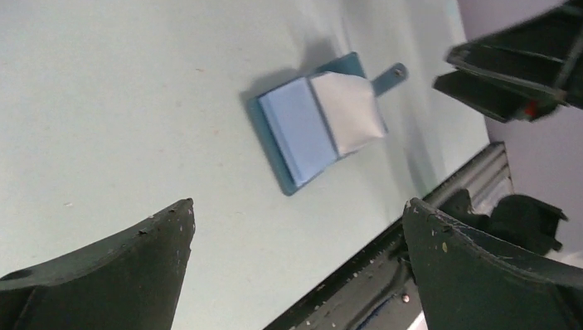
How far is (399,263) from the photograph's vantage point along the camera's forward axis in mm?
464

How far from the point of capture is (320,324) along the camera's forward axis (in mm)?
378

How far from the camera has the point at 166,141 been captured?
0.949 ft

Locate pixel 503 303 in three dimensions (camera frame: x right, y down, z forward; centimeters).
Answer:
(4.5, 3.0, 7.5)

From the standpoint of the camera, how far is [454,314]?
99 mm

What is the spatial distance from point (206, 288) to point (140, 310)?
213mm

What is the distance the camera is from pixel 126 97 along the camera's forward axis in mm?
273

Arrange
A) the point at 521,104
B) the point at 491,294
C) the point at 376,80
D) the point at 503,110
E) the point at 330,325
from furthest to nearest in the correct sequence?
1. the point at 376,80
2. the point at 330,325
3. the point at 503,110
4. the point at 521,104
5. the point at 491,294

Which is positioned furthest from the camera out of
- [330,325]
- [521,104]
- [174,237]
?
[330,325]

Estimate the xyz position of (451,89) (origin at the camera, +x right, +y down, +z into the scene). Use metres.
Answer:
(0.163, -0.076, 0.357)

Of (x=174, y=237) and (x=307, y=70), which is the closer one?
(x=174, y=237)

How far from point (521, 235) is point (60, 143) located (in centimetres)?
47.7

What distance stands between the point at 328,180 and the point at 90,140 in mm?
239

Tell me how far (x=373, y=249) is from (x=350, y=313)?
85 millimetres

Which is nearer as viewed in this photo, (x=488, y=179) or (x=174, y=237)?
(x=174, y=237)

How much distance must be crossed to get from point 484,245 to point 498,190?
2.302 ft

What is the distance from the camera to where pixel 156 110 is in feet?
0.940

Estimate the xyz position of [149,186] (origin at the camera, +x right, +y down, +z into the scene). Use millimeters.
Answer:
(-110, 17, 279)

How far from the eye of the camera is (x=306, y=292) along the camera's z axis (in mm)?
372

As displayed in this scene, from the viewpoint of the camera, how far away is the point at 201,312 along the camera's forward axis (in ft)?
0.980

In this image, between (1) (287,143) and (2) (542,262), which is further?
(1) (287,143)

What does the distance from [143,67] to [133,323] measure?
0.232m

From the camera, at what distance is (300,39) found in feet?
1.280
